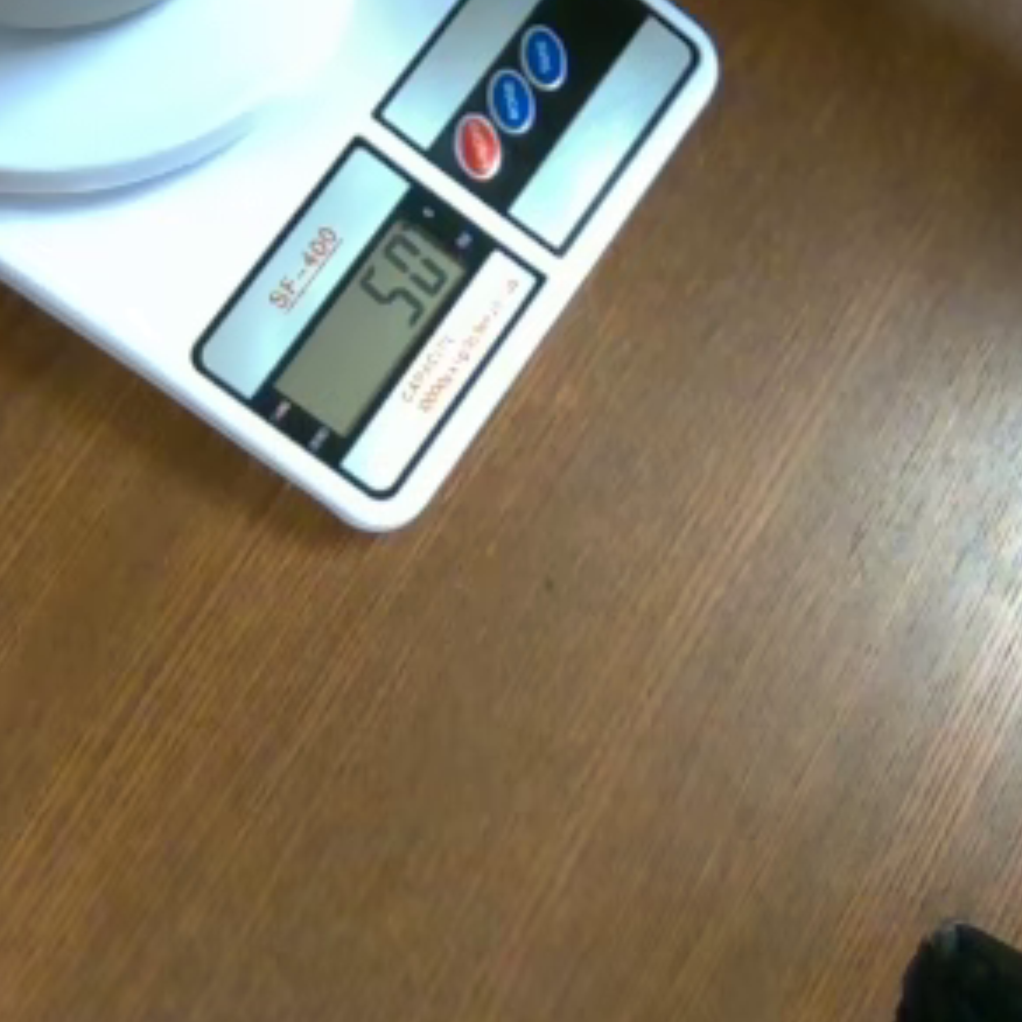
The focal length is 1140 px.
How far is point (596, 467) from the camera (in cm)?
27.9
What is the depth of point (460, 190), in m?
0.268
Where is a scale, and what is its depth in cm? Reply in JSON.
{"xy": [299, 176], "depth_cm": 26.2}
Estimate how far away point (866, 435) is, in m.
0.286
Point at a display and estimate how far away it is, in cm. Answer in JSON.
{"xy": [407, 278], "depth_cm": 26.4}
